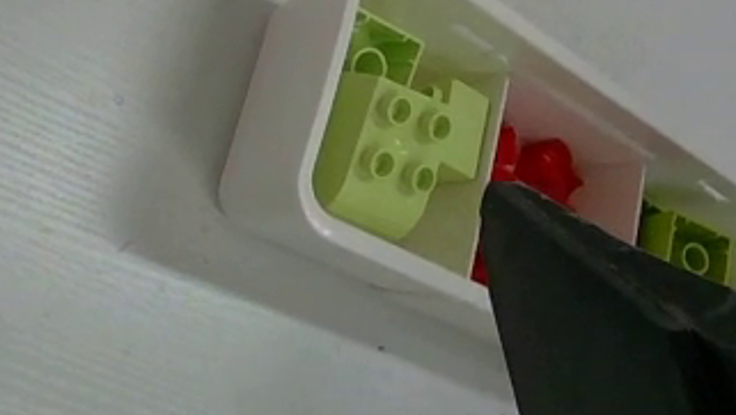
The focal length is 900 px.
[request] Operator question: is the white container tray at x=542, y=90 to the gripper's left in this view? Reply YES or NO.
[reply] NO
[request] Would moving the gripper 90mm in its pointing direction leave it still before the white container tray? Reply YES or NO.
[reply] YES
